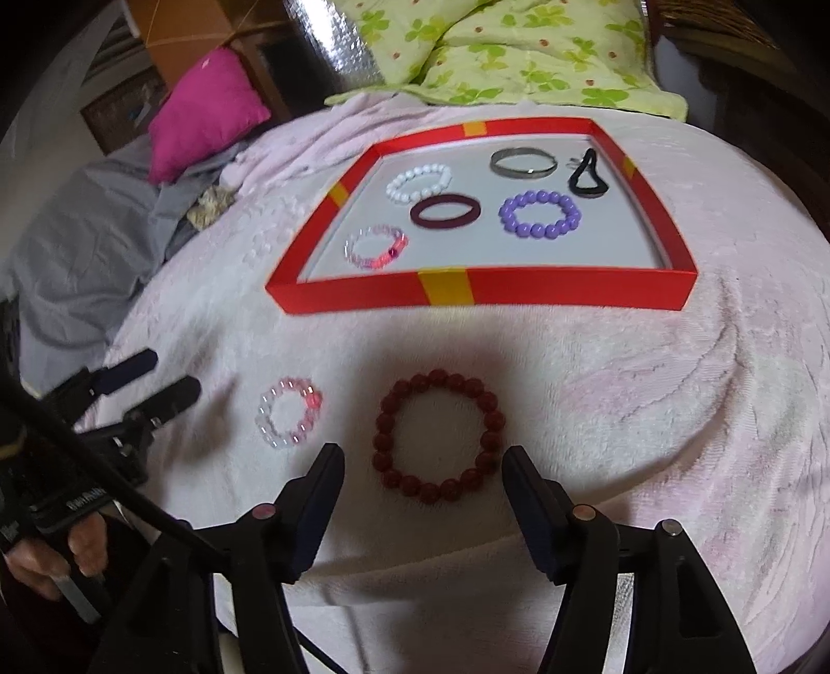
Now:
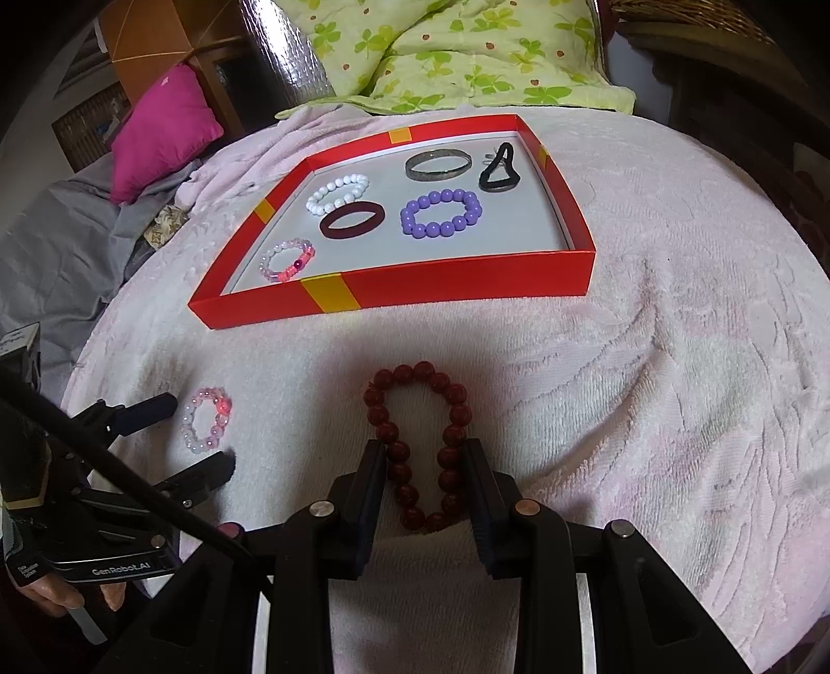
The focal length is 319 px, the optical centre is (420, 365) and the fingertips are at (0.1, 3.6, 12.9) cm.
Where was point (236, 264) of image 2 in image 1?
[312, 247]
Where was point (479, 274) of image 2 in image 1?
[599, 283]
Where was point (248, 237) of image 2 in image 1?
[323, 220]
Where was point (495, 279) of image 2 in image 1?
[612, 288]
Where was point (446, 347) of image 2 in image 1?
[567, 350]
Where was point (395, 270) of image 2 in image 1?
[520, 271]
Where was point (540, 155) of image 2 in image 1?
[625, 165]
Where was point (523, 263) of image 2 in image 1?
[638, 278]
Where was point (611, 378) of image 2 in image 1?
[706, 389]
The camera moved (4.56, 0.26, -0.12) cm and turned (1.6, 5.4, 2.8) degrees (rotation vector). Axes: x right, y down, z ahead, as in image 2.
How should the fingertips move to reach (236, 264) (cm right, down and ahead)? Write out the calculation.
In image 1: (312, 247)
Lens distortion: too large to triangulate
Depth by eye ≈ 23.7 cm
Right of the camera ≈ -16.3 cm
Down from the camera ≈ -8.9 cm
From the fingertips = (right, down, depth) − fingertips = (-16.3, -8.9, 23.7) − (0.1, 3.6, 12.9) = (-16.4, -12.5, 10.8) cm
Between the fingers? no
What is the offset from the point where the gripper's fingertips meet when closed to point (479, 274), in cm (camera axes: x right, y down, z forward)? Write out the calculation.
In image 1: (599, 283)
Lens distortion: too large to triangulate
Depth by eye ≈ 14.6 cm
Right of the camera ≈ 2.8 cm
Down from the camera ≈ -4.3 cm
From the fingertips = (right, down, depth) − fingertips = (2.8, -4.3, 14.6) − (0.1, 3.6, 12.9) = (2.7, -7.9, 1.7) cm
Between the fingers? no
